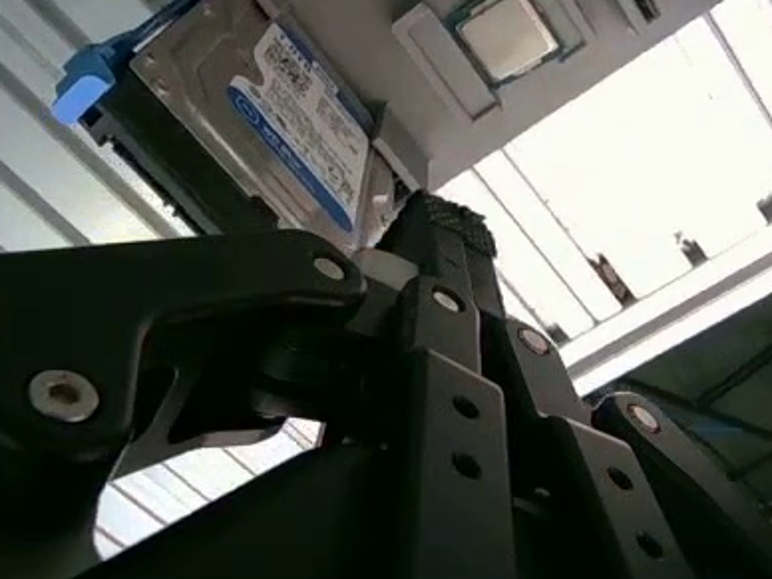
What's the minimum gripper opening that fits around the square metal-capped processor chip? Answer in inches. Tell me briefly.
About 1.2 inches.
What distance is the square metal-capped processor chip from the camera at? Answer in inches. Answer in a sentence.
The square metal-capped processor chip sits about 12.6 inches away.
